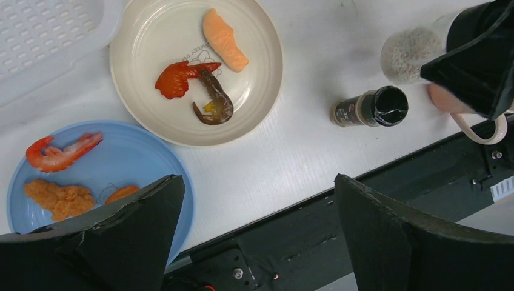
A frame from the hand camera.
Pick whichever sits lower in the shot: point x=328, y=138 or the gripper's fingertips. the gripper's fingertips
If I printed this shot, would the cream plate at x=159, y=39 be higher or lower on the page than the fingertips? higher
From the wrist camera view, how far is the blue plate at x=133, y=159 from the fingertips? 23.0 cm
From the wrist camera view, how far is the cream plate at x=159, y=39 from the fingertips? 25.1 cm
